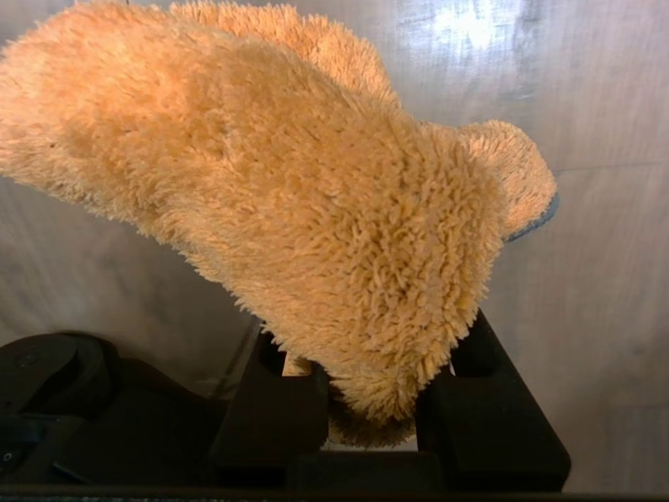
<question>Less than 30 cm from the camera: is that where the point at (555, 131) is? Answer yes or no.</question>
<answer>No.</answer>
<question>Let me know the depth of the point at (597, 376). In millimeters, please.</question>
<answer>About 553 mm from the camera.</answer>
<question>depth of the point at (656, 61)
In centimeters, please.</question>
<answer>40.4 cm.</answer>
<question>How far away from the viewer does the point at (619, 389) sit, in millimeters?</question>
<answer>It's 562 mm away.</answer>
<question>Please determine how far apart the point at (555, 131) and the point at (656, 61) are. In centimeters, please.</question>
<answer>Roughly 10.1 cm in a straight line.</answer>
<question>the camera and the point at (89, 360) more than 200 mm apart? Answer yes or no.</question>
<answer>Yes.</answer>
